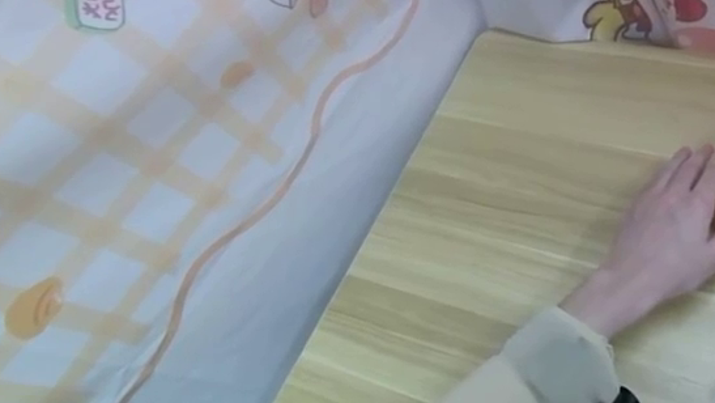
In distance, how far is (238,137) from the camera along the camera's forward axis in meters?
0.57

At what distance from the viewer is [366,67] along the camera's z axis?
0.65m

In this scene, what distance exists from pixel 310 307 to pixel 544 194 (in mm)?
309

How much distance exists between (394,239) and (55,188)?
0.30 meters

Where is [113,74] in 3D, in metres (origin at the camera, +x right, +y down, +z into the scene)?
(-0.156, -0.095, 0.456)

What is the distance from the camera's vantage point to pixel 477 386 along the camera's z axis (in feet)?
1.46

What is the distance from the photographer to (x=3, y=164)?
17.35 inches

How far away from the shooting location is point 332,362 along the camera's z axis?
0.62 m

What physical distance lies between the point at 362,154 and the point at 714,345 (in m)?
0.41

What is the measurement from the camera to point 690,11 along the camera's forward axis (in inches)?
22.73

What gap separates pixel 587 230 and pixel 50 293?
1.406ft

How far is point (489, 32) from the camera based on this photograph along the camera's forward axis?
771 millimetres

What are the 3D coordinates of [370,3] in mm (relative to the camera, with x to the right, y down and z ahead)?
(12, -214, 612)

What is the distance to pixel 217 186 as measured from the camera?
22.63 inches

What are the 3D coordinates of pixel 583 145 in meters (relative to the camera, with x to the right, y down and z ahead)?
(0.230, -0.062, 0.613)

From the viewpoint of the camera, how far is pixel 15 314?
49.7 centimetres

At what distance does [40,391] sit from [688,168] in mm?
532
